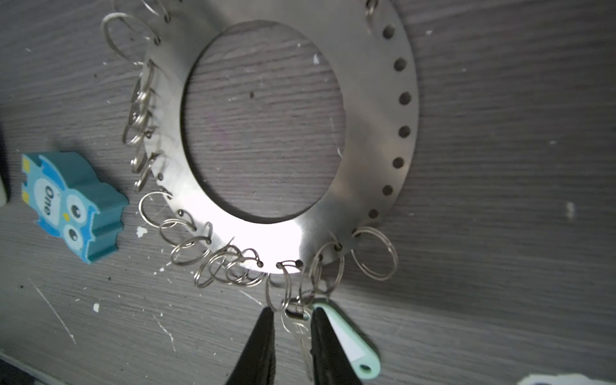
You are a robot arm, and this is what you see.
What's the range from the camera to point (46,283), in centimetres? 20.6 centimetres.
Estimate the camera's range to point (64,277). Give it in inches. 7.6 inches from the camera.
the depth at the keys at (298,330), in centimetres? I'd say 12.5 centimetres.
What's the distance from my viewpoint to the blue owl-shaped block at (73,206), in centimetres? Its depth is about 13.5 centimetres.
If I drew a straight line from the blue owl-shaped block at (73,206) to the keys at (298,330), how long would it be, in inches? My estimate is 6.2 inches.
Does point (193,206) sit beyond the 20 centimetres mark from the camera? no
